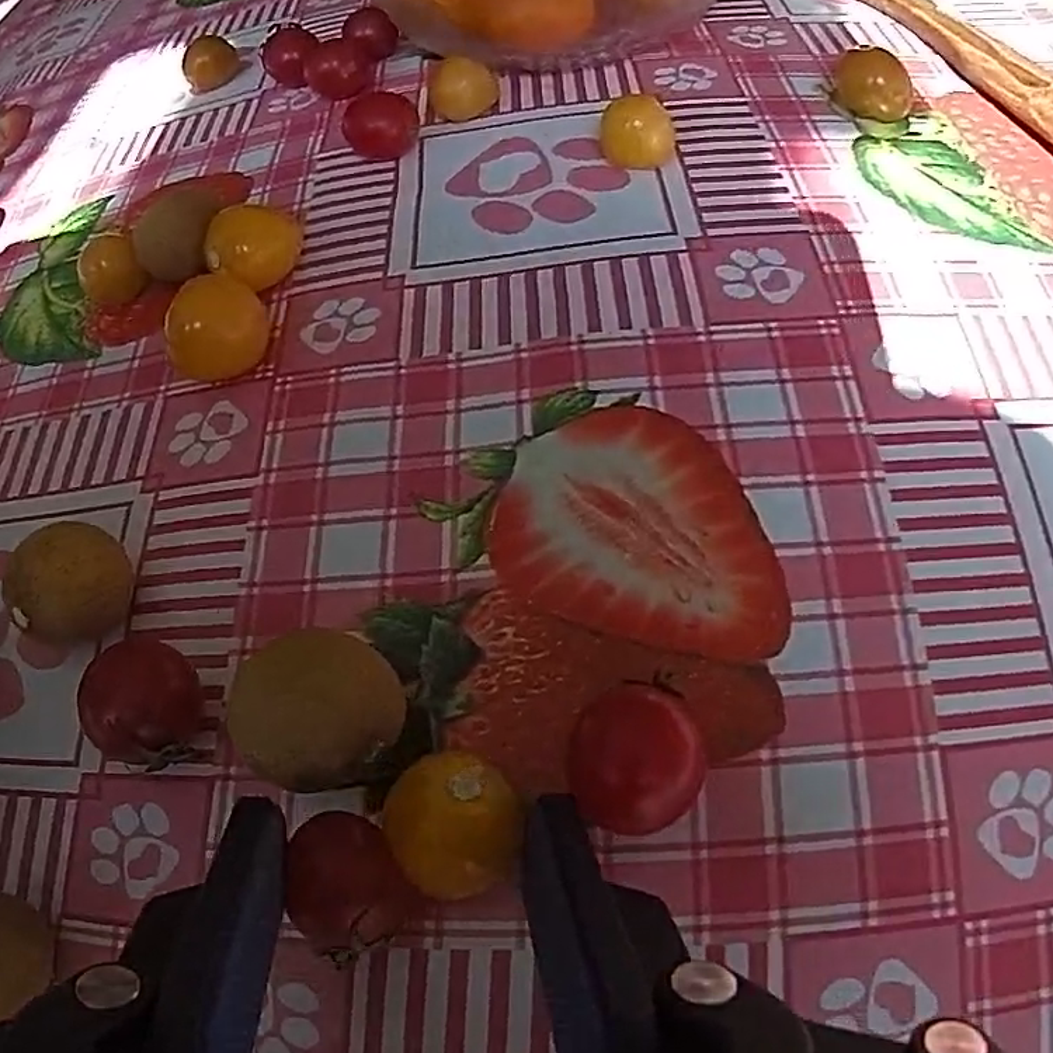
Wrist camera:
Q: Tap the yellow tomato at pixel column 253, row 246 on its right side, camera view. Does the yellow tomato at pixel column 253, row 246 end up closer or farther, relative to the red cherry tomato at pixel column 635, row 747?
A. closer B. farther
A: B.
Q: Would the yellow tomato at pixel column 253, row 246 survive a crop that discards the right half of the image?
A. no B. yes
A: B.
Q: Of the red cherry tomato at pixel column 635, row 747 and the yellow tomato at pixel column 253, row 246, is the red cherry tomato at pixel column 635, row 747 the one that isn't nearer the camera?
A. no B. yes
A: A.
Q: With y measured upward from the image's bottom edge, which of the yellow tomato at pixel column 253, row 246 or the red cherry tomato at pixel column 635, row 747 comes first when sorting by y ascending?
A. the yellow tomato B. the red cherry tomato
A: B.
Q: If this photo were converted to a disparity image with closer points shown lighter, which would be darker, the yellow tomato at pixel column 253, row 246 or the red cherry tomato at pixel column 635, row 747?
A. the yellow tomato B. the red cherry tomato
A: A.
Q: Reading the picture as a north-up map, is the yellow tomato at pixel column 253, row 246 further north than the red cherry tomato at pixel column 635, row 747?
A. no B. yes
A: B.
